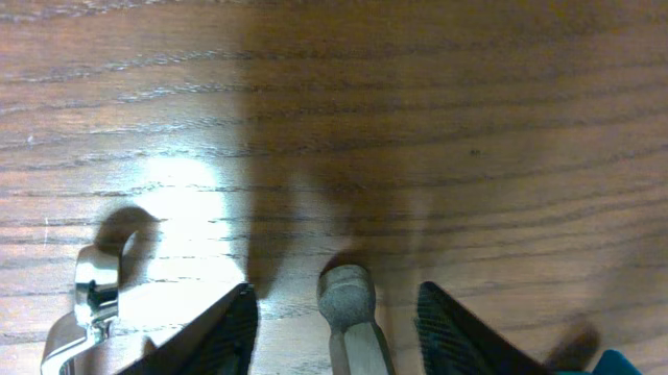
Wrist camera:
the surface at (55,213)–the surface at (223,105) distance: 5.3 cm
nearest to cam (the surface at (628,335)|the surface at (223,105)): the surface at (223,105)
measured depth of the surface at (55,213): 8.5 cm
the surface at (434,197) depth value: 9.0 cm
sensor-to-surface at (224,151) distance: 8.1 cm
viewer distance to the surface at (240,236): 9.1 cm
